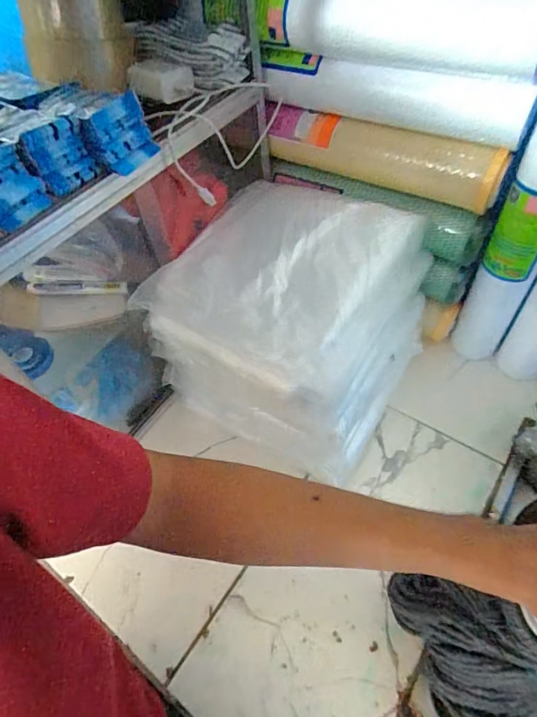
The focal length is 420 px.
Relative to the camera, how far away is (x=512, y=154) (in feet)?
1.337

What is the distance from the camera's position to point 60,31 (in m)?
0.435

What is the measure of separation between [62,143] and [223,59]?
208 mm

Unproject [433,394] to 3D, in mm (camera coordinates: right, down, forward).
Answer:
(248, 55, 634)

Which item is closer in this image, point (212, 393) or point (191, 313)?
point (191, 313)

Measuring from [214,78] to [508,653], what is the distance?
58.6 cm

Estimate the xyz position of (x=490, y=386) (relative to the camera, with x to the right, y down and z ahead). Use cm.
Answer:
(31.4, 3.9, 59.8)

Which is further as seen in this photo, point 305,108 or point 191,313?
point 305,108

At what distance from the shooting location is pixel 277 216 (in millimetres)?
485

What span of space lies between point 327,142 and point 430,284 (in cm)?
21.8

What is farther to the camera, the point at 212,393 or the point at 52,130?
the point at 212,393

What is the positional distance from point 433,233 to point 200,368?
306 millimetres

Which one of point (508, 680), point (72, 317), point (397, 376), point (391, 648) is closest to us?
point (508, 680)

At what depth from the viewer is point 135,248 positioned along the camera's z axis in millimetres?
513

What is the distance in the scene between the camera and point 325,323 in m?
0.393

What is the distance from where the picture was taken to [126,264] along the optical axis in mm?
514

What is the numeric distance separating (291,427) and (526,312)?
0.331 metres

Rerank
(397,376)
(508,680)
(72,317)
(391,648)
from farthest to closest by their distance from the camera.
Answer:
1. (397,376)
2. (72,317)
3. (391,648)
4. (508,680)

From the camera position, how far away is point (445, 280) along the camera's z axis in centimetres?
53.8

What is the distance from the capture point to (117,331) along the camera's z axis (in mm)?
485

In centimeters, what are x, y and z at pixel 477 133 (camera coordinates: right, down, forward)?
(19.8, -21.3, 40.0)

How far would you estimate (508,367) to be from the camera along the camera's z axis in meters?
0.579

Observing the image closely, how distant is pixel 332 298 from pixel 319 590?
0.306 metres
